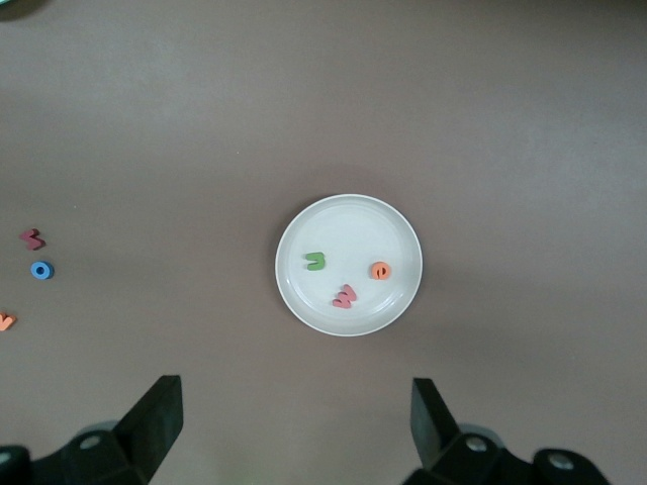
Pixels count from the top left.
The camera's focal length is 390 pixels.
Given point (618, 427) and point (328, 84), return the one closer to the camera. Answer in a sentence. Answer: The nearer to the camera, of point (618, 427) and point (328, 84), is point (328, 84).
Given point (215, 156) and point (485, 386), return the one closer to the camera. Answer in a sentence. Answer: The nearer to the camera, of point (215, 156) and point (485, 386), is point (215, 156).
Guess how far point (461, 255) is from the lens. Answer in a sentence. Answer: Point (461, 255) sits 551 mm from the camera.
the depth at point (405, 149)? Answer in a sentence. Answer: Point (405, 149) has a depth from the camera of 519 mm.
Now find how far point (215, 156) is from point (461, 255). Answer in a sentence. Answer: Point (461, 255) and point (215, 156) sit about 363 mm from each other.
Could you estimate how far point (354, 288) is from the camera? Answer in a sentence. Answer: Looking through the camera, point (354, 288) is about 555 mm away.
